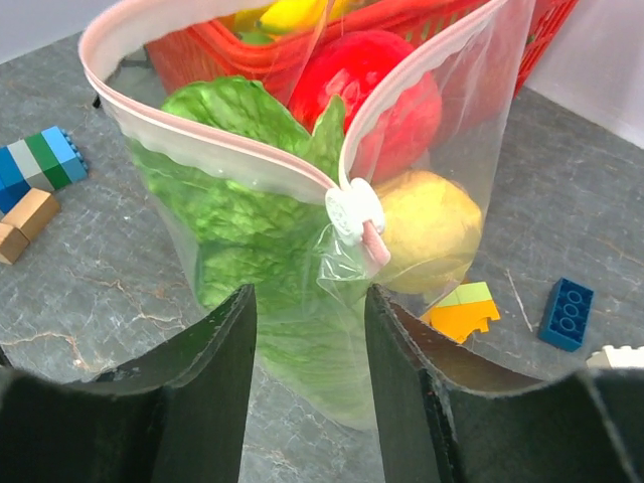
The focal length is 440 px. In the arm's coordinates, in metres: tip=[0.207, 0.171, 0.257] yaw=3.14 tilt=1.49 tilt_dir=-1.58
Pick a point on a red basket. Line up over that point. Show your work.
Red basket: at (410, 19)
Going straight down, the gripper lands at: (305, 436)
Offset right in the image ≈ 0.068 m
Offset up in the image ≈ 0.222 m
Image right, in the arm's axes = (cos(yaw), sin(yaw)) = (cos(3.14), sin(3.14)) = (-1.000, 0.002)
Image up, in the arm's axes = (-sin(yaw), cos(yaw)) = (-0.002, -1.000)
Move = offset right * image right + offset up * image up = 0.068 * (-1.000, 0.002) + 0.222 * (-0.002, -1.000) = (-0.068, -0.222) m
Target = tip + move = (0.207, 0.171) + (-0.068, -0.222) = (0.139, -0.051) m
Distance to move = sqrt((-0.068)^2 + (-0.222)^2) = 0.232 m
Lined up to begin with (within 0.02 m)? 0.232 >= 0.02, so no
